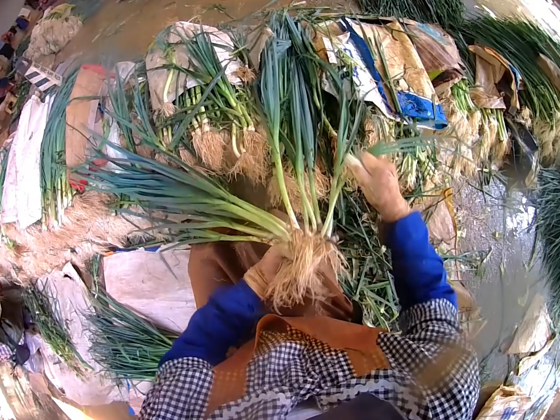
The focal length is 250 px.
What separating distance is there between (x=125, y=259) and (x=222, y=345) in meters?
0.84

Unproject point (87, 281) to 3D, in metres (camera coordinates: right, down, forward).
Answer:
(-1.031, 0.395, 0.976)

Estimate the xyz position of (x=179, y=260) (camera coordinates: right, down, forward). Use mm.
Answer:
(-405, 208, 920)

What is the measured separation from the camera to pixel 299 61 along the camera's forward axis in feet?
2.01

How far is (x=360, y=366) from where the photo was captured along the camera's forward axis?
241 millimetres

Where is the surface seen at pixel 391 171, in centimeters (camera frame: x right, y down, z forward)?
(17.8, -6.0, 35.9)

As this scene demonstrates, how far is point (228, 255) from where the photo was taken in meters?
0.56

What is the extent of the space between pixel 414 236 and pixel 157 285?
96.5 cm

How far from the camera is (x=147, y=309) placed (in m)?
0.89

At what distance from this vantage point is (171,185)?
0.60 m

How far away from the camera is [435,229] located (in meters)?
0.81

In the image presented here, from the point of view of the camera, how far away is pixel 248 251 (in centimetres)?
53.2

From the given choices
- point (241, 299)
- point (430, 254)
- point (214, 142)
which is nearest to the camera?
point (430, 254)

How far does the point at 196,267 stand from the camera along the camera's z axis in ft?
1.81

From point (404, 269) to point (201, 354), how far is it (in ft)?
1.21

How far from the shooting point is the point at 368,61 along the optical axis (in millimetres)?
612

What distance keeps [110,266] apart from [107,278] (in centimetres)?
7.4

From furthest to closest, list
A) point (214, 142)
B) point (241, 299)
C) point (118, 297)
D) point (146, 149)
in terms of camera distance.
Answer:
point (118, 297) > point (146, 149) > point (214, 142) > point (241, 299)

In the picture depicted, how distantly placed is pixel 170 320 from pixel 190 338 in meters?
0.62

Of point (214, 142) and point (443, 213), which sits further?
point (443, 213)

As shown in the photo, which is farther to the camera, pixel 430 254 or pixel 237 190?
pixel 237 190

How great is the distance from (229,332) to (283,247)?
0.612 feet

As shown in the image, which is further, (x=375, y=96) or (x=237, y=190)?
(x=237, y=190)
